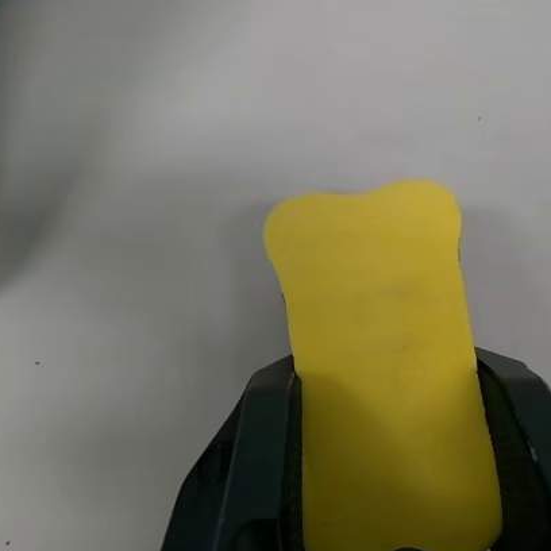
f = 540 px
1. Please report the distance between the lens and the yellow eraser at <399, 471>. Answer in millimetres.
79 millimetres
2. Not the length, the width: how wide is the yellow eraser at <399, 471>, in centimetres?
2.8 centimetres
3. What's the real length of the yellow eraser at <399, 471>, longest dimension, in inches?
2.4 inches
